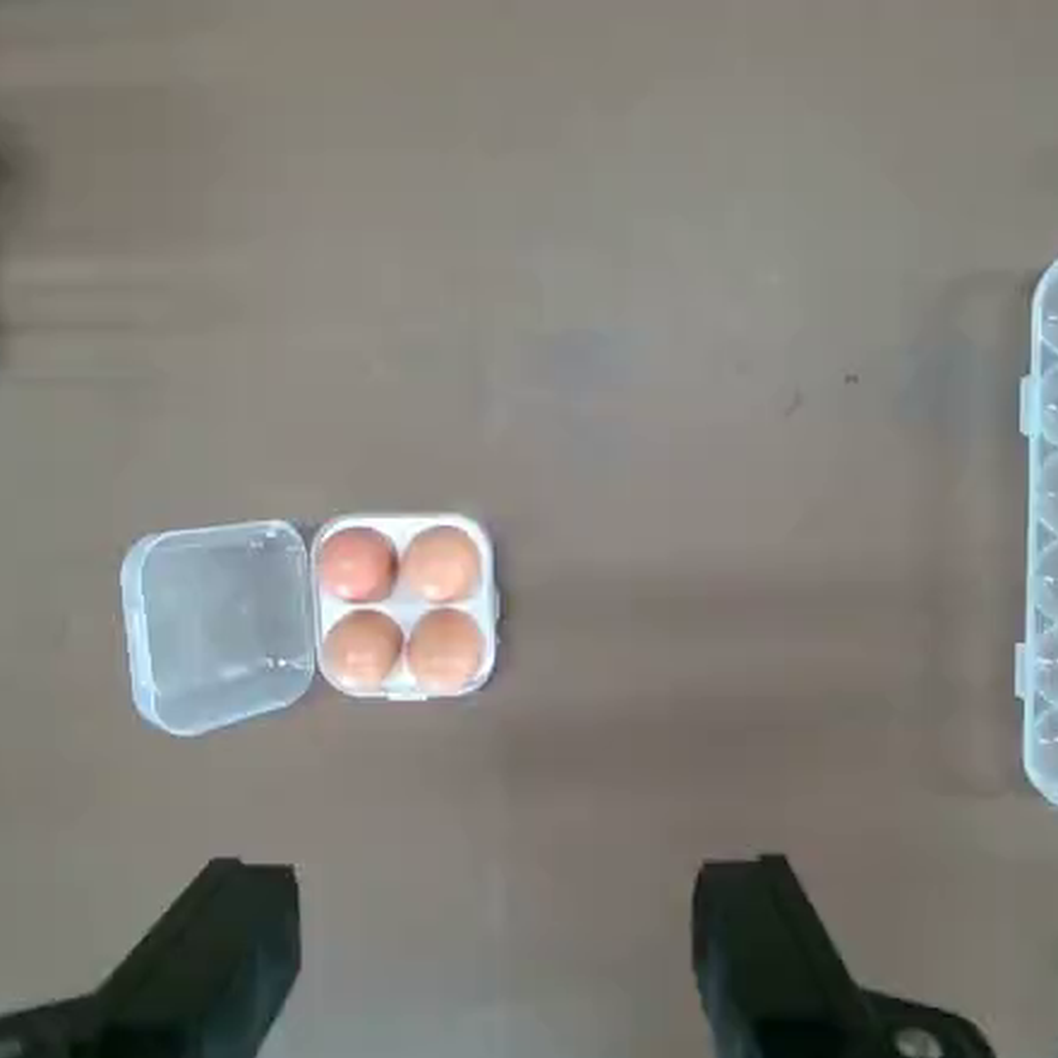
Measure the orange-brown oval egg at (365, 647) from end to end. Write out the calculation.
Real size ≈ 4.5 cm
Opposite edges: (332, 680), (392, 621)
Size in the image = √((392 - 332)² + (680 - 621)²) = 84 px
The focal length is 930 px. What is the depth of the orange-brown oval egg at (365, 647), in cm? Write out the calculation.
Distance = focal length · real size / size in the image = 930 · 4.5 / 84 = 49.8 cm
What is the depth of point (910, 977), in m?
0.576
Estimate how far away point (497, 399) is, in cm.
53.1
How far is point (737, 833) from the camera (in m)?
0.566
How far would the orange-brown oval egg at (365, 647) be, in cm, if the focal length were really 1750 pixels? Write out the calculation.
Distance = focal length · real size / size in the image = 1750 · 4.5 / 84 = 93.8 cm
